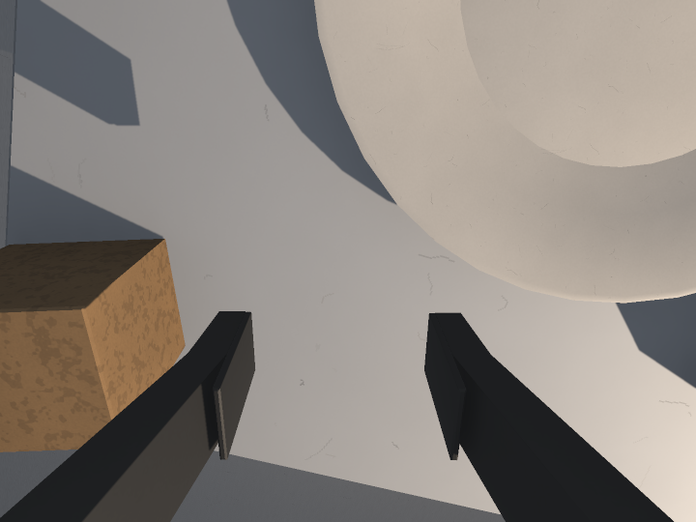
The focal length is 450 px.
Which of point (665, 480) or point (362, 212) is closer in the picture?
point (362, 212)

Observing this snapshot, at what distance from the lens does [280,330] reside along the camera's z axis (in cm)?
20.9

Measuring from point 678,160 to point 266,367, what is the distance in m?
0.196

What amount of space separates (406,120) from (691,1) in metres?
0.109

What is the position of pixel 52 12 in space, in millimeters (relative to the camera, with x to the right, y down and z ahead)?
(-106, -89, 163)

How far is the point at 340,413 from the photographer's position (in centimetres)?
22.6

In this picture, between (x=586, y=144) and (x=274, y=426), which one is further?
(x=274, y=426)

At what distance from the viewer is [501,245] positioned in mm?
175

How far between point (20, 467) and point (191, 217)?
1449 millimetres

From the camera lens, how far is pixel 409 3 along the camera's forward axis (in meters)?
0.154

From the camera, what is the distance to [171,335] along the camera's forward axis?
0.195m

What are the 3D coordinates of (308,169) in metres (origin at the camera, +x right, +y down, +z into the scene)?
(-0.016, -0.037, 0.184)

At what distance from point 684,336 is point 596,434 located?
65mm

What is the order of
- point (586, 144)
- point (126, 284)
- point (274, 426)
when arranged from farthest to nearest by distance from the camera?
point (274, 426) > point (586, 144) > point (126, 284)

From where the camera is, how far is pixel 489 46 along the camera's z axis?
0.165 m

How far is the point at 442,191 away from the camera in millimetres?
169

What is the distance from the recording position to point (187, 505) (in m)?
1.287
